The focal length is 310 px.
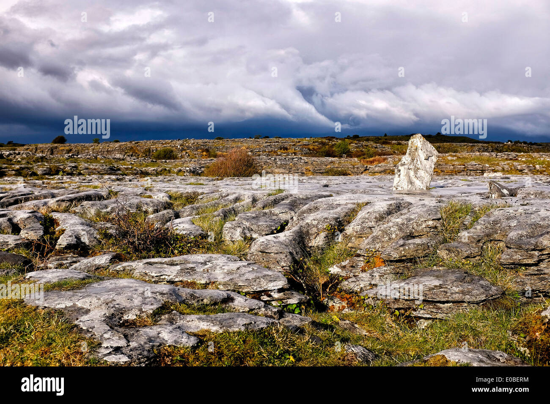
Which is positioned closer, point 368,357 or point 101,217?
point 368,357

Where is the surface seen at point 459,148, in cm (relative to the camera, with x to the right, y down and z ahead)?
(3057, -888, 5209)

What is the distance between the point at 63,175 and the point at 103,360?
90.7 feet

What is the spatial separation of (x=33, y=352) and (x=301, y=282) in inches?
201

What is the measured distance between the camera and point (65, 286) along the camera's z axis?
18.0 ft

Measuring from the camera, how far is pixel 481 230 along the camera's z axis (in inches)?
295

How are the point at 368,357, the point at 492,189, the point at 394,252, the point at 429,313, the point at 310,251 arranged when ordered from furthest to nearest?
the point at 492,189
the point at 310,251
the point at 394,252
the point at 429,313
the point at 368,357

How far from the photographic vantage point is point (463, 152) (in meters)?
45.2

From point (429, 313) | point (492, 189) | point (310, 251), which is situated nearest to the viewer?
point (429, 313)

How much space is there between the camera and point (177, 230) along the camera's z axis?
32.9 feet

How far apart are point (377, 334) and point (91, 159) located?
123 feet

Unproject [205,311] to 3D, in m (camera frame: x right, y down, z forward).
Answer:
(-1.18, 1.86, 5.34)

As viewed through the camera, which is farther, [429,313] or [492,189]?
[492,189]

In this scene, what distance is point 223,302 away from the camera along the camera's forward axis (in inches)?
224

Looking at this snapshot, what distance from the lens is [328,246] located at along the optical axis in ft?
30.0

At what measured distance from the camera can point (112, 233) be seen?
9891mm

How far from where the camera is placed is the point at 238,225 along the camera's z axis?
33.1 feet

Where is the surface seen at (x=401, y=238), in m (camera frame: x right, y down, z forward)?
(3.26, 0.93, 8.10)

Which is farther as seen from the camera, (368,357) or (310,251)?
(310,251)

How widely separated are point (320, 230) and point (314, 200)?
220 cm

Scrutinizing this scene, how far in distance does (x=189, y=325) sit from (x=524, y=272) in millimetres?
6434
